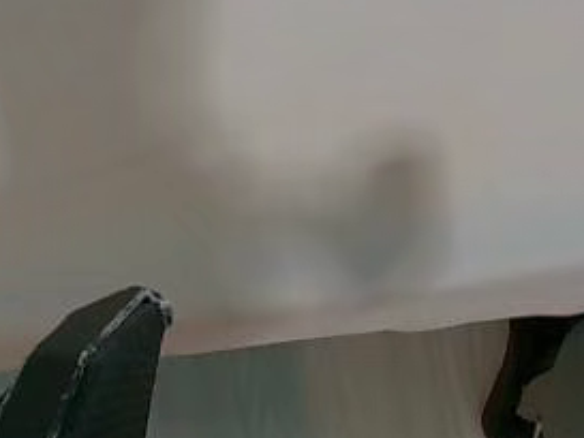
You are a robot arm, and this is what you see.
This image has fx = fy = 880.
the camera and the spot at (550, 176) less than 80mm apart?
No
Can you tell how far the spot at (227, 385) is from the camera, in mm?
644
quick q: the spot at (394, 366) under 300mm from the cam?
No
the depth at the spot at (212, 116), in mm?
190
What depth would a depth sensor at the camera report for the spot at (13, 63), in mm?
193
Given 300mm, is the spot at (268, 171) nearer the camera than that?
Yes
Give the depth of the spot at (60, 197) relative to the camera. (in mm)
205
If I drew a straight line from the spot at (60, 197) to the spot at (394, 366), how long would it be, in mm?
460
